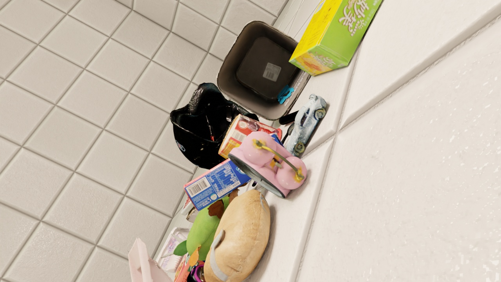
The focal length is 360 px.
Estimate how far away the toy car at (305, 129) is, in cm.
63.8
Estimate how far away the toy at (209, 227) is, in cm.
80.8
